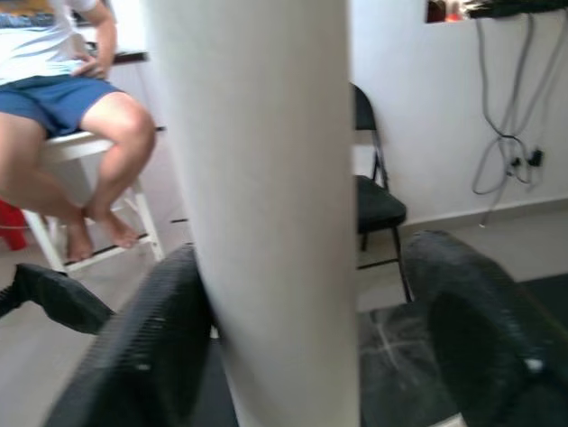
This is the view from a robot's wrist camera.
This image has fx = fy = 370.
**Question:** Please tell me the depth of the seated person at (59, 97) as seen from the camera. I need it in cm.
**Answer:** 93.2

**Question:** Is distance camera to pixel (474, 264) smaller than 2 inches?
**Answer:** No.

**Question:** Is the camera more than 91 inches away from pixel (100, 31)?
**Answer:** No.

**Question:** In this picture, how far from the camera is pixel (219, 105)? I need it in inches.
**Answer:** 2.4

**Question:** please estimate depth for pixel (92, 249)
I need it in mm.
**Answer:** 1125

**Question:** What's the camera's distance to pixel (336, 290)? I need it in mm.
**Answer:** 77

